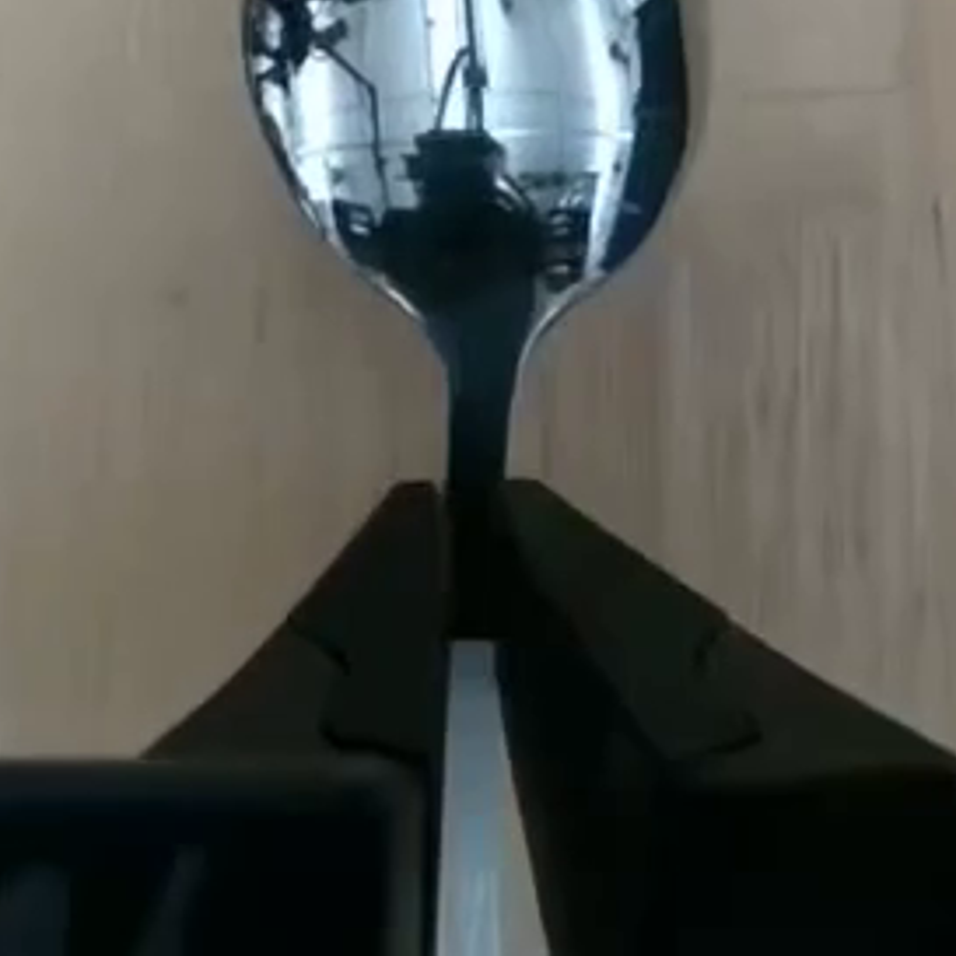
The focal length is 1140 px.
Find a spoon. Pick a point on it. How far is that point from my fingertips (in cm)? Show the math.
Where the fingertips would meet: pixel (458, 522), depth ~ 10.9 cm
Spoon: pixel (463, 40), depth ~ 10.4 cm
Forward = object depth - fingertip depth = 10.4 - 10.9 = -0.5 cm
Right of the fingertips ~ 0.0 cm
Down from the fingertips ~ -4.5 cm
Straight-line distance = sqrt(forward**2 + right**2 + down**2) = sqrt((-0.5)**2 + 0.0**2 + (-4.5)**2) = 4.5 cm
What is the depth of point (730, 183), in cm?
11.6
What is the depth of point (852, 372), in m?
0.116
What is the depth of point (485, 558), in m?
0.097
